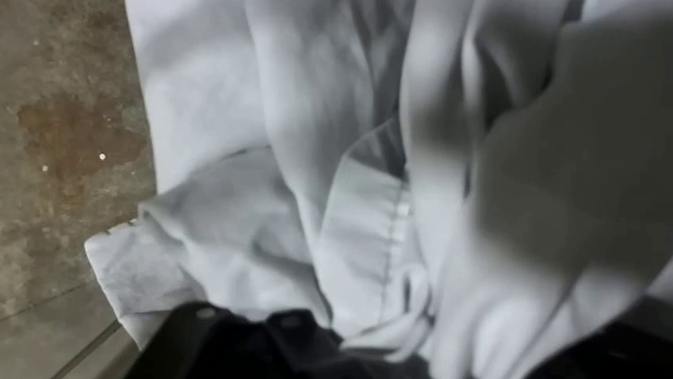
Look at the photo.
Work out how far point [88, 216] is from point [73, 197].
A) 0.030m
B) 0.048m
B)
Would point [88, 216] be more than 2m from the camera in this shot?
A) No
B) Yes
A)
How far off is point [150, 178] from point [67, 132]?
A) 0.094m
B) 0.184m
B)
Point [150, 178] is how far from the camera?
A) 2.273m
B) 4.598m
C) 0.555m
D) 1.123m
D)
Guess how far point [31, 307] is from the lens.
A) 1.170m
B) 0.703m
A)
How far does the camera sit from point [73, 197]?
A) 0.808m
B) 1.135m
B)
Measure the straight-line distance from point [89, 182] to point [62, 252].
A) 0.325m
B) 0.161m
B)
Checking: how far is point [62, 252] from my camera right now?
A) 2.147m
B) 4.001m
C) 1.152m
C)
